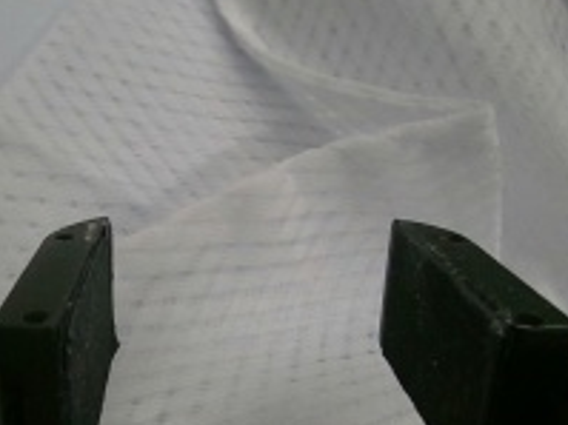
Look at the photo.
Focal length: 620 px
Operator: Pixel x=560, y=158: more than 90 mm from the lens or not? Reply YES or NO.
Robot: YES
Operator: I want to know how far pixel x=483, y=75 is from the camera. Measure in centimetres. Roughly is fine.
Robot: Roughly 21 cm
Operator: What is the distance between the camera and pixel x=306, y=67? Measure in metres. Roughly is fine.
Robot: Roughly 0.19 m
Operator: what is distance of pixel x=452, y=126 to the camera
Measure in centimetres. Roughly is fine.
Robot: Roughly 20 cm
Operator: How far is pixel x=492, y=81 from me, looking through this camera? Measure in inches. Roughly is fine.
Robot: Roughly 8 in
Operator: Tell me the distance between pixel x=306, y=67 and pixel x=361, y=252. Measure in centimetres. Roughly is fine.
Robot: Roughly 6 cm
